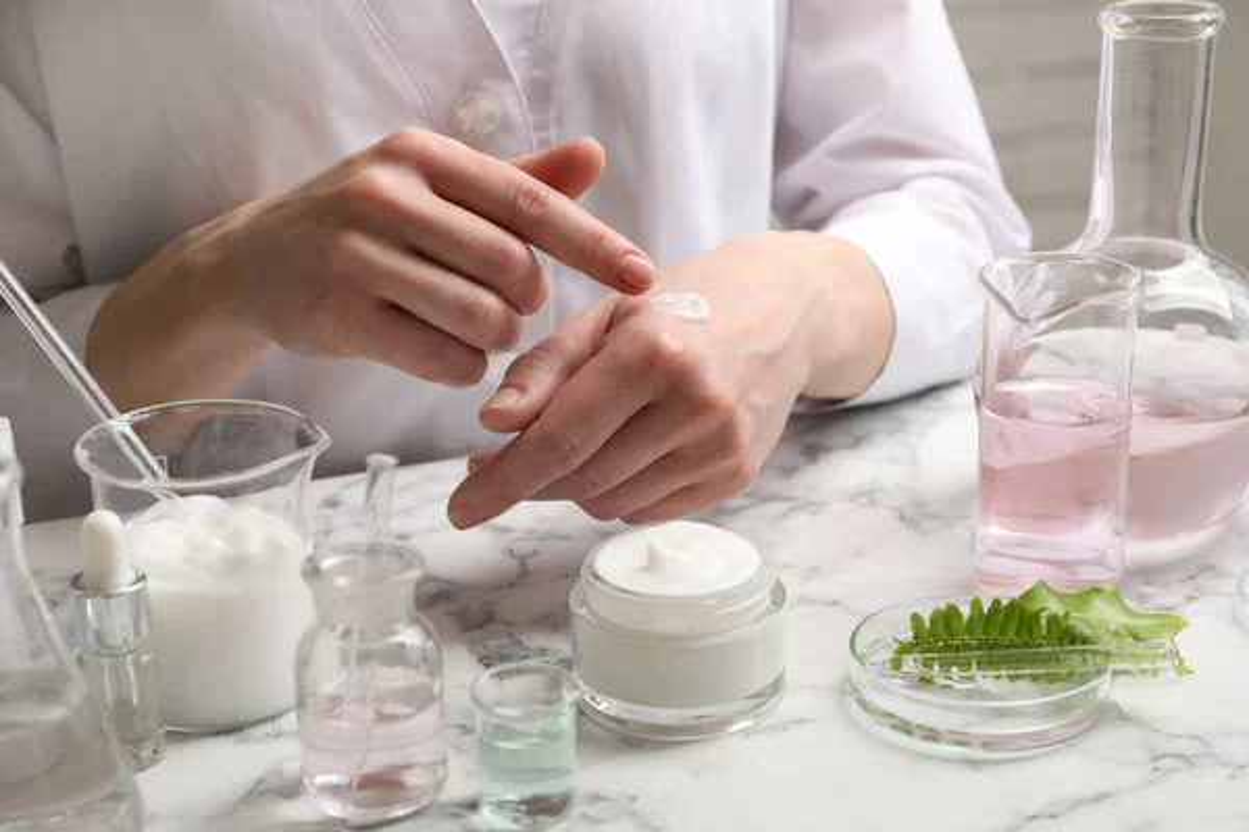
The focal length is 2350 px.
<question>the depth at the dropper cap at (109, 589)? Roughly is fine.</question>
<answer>68 centimeters</answer>
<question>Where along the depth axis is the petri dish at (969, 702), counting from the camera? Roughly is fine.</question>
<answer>72 centimeters</answer>
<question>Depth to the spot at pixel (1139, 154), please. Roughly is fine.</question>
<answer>82 centimeters</answer>
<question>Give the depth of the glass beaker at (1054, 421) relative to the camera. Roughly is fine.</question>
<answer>78 centimeters</answer>
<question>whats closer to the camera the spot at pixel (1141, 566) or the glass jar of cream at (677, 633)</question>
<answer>the glass jar of cream at (677, 633)</answer>
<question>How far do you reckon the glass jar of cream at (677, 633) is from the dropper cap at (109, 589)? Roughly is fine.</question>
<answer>17 centimeters</answer>
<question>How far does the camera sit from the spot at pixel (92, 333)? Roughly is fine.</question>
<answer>91 centimeters</answer>
